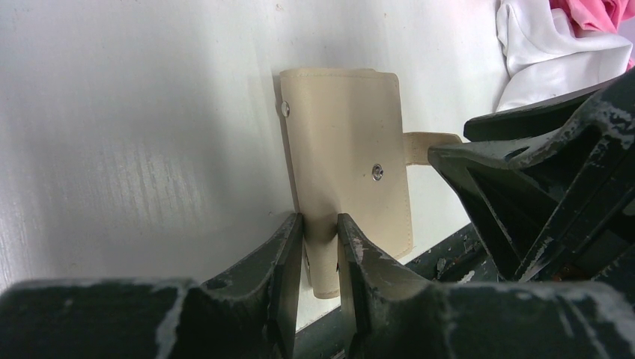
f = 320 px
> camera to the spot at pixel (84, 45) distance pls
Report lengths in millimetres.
I'd say 98 millimetres.
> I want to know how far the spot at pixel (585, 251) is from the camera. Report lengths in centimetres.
10 centimetres.
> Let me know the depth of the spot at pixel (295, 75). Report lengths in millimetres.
Estimated at 134 millimetres.
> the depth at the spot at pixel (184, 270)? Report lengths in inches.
5 inches, roughly.
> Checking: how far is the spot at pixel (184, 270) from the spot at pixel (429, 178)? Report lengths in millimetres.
179 millimetres
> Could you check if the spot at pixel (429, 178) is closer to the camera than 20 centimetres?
No
